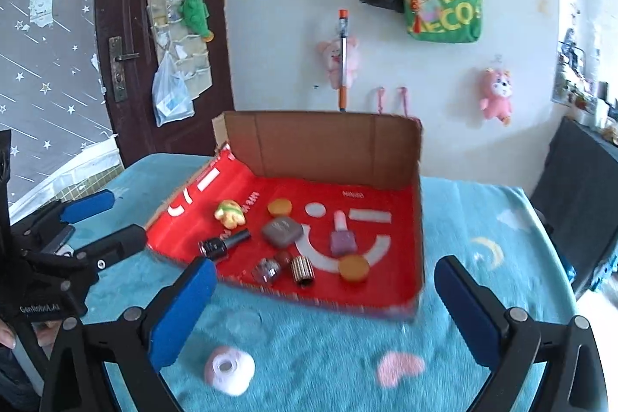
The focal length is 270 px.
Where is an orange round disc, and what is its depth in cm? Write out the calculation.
Location: (353, 267)
Edge pixels: (338, 268), (369, 268)
Apparent size = 369 - 338 = 31 px
True size ≈ 3.7 cm
Distance from the camera = focal length × true size / apparent size = 270 × 3.7 / 31 = 32.2 cm
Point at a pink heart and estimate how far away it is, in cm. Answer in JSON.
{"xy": [396, 365], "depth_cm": 21.0}
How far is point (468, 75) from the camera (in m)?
1.013
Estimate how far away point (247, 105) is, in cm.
148.9
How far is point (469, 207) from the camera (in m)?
0.418
